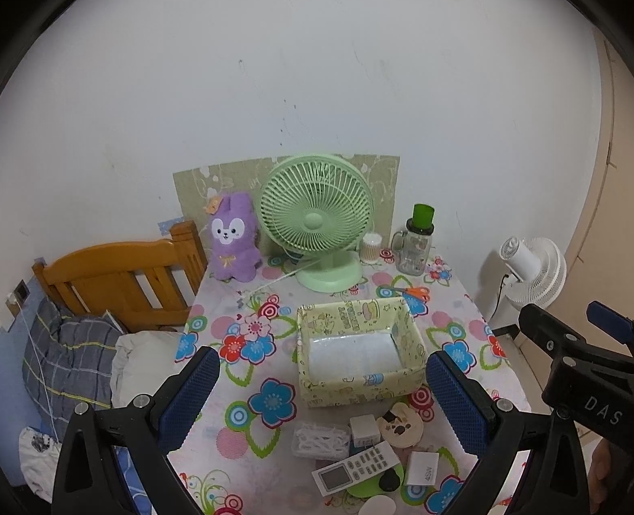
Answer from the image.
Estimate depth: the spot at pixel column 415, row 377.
32.9 cm
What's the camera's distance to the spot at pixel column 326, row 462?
28.1 cm
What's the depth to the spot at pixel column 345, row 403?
35.6 cm
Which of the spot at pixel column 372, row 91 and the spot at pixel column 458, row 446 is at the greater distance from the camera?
the spot at pixel column 372, row 91
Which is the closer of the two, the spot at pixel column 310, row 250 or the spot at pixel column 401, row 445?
the spot at pixel column 401, row 445
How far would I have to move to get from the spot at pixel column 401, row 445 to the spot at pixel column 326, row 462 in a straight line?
12.2 cm
